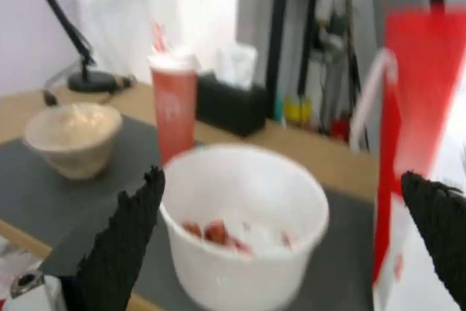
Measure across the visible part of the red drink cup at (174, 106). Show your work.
True size ≈ 7.1 cm
Edge pixels: (154, 108), (196, 104)
Size in pixels = √((196 - 154)² + (108 - 104)²) = 42 px
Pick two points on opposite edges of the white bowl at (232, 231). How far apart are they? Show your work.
True size ≈ 17.7 cm
Edge pixels: (166, 225), (320, 240)
Size in pixels = √((320 - 166)² + (240 - 225)²) = 155 px
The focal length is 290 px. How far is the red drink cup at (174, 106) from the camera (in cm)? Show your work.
Depth = focal length × true size / size in pixels = 290 × 7.1 / 42 = 49.0 cm
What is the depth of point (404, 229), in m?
0.331
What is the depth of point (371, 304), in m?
0.414
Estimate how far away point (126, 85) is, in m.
1.017
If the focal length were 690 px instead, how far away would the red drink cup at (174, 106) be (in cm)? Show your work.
Depth = focal length × true size / size in pixels = 690 × 7.1 / 42 = 116.6 cm
